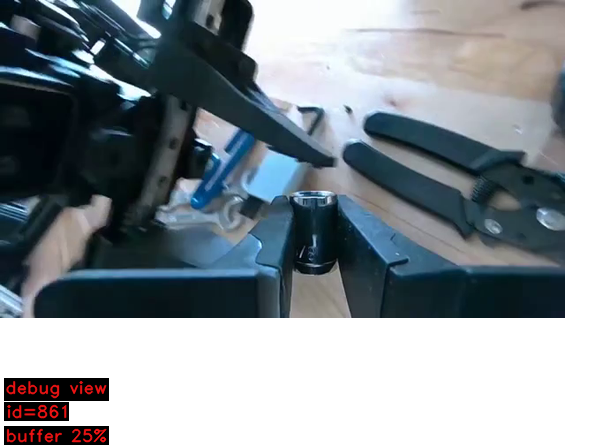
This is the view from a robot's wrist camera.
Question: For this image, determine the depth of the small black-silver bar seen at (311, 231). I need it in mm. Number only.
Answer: 92

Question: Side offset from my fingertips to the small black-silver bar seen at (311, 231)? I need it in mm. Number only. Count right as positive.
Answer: -3

